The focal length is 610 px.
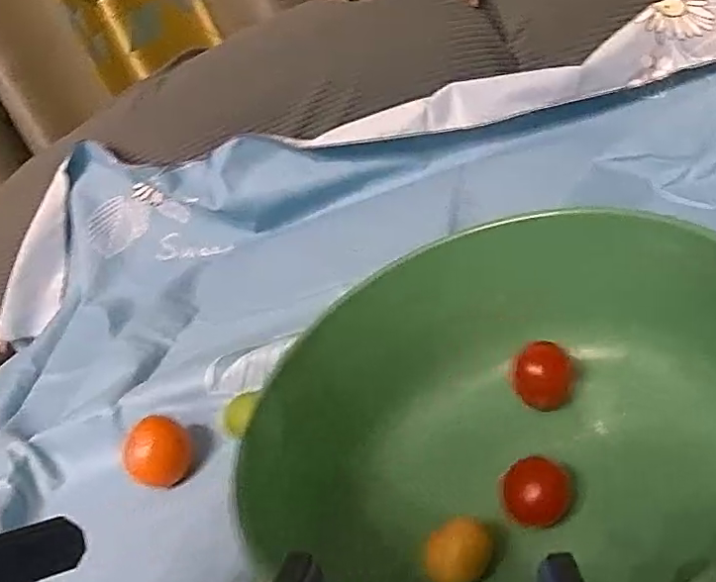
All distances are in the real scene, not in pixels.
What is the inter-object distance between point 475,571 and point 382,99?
0.485 m

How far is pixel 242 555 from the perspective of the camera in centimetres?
28.3

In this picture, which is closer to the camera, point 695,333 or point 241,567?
point 695,333

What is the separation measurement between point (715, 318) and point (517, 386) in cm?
9.4

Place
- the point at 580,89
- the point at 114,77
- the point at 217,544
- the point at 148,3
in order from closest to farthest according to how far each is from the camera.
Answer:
1. the point at 217,544
2. the point at 580,89
3. the point at 148,3
4. the point at 114,77

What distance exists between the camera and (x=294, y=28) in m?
0.637

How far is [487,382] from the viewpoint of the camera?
29.1cm

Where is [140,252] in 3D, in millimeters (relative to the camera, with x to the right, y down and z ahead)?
(-248, -51, 665)

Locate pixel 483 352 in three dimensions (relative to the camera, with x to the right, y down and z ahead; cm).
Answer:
(6.2, 3.0, 29.5)

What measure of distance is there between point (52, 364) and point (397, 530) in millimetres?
505

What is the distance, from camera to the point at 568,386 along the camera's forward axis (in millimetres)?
258

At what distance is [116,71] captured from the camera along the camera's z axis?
3.494 ft

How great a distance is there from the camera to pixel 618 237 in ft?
0.812

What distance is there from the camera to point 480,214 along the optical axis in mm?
446

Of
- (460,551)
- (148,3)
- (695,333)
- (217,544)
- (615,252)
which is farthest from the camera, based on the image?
(148,3)

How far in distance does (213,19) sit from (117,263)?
61.6 centimetres

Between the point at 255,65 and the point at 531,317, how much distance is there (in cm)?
48.2

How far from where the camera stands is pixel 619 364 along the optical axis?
26.0 centimetres

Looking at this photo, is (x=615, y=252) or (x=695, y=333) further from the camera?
(x=615, y=252)

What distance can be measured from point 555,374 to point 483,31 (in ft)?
1.406

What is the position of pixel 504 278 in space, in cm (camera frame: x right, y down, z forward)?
(6.9, -0.7, 28.3)

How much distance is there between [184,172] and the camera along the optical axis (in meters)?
0.609

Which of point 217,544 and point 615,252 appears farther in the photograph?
point 217,544
